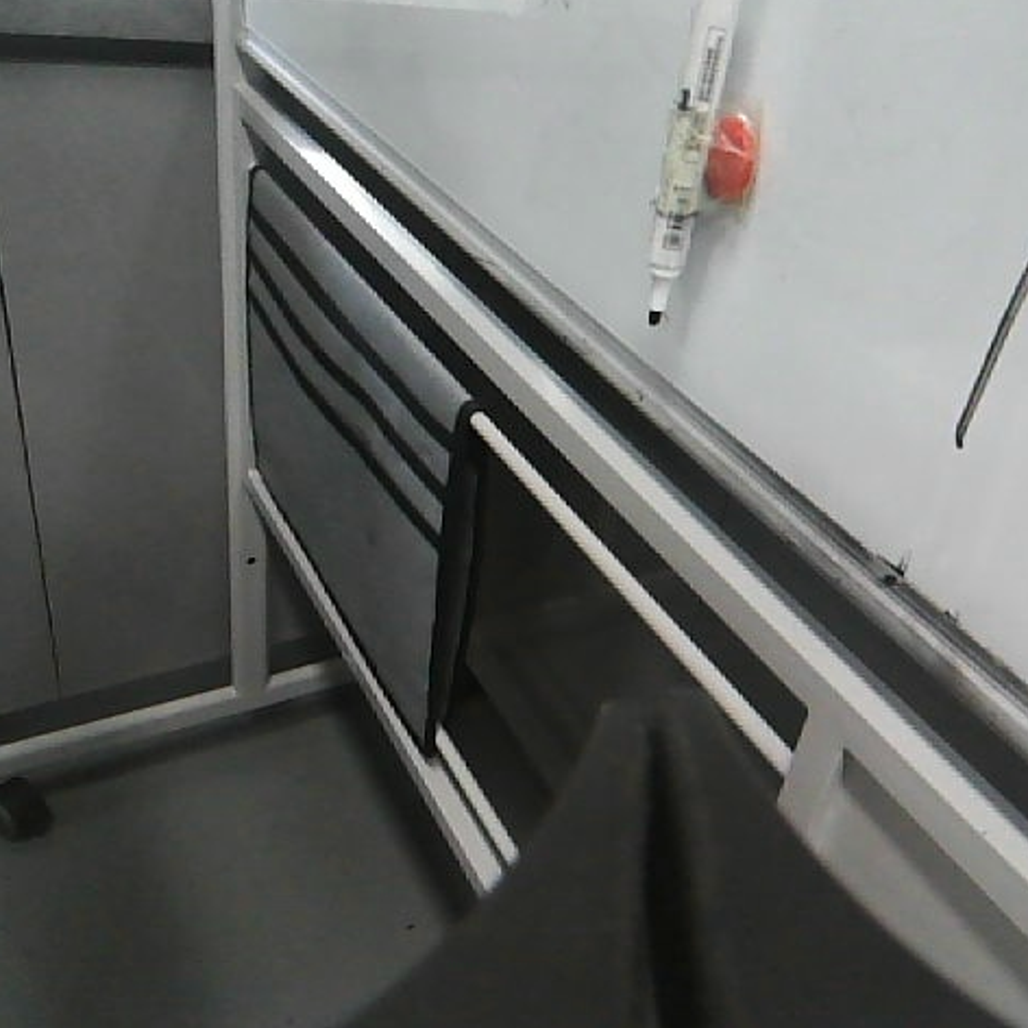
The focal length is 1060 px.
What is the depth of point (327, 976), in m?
1.076
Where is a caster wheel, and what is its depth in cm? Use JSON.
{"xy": [14, 804], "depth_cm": 113.2}
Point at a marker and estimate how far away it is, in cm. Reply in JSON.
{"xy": [715, 18], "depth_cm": 34.9}
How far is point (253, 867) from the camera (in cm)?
116.4
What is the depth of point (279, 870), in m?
1.168
